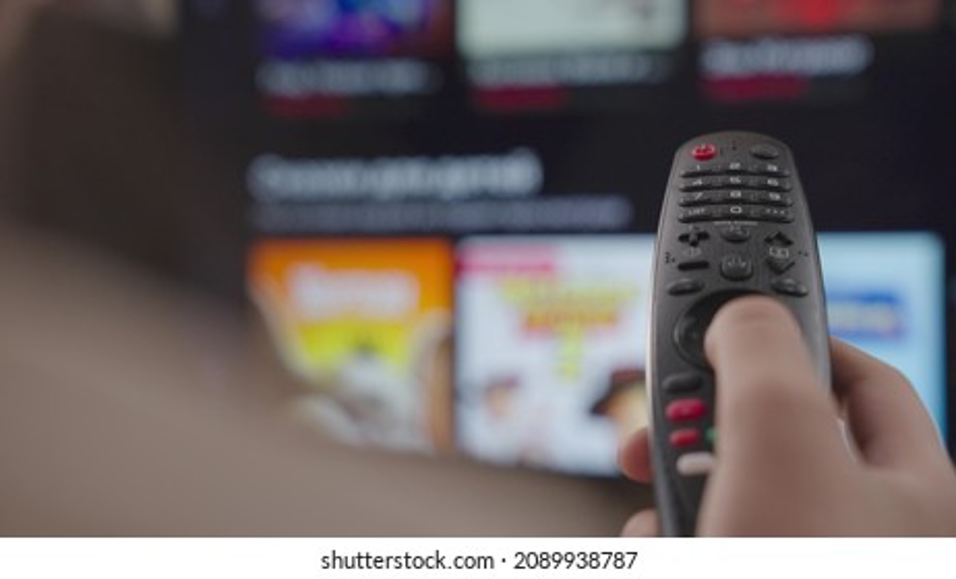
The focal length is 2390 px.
Operator: Tell me if the remote control at (710, 269) is wider than 82 mm. Return a boolean.
Robot: False
Operator: Depth reading at the remote control at (710, 269)?
Robot: ~700 mm
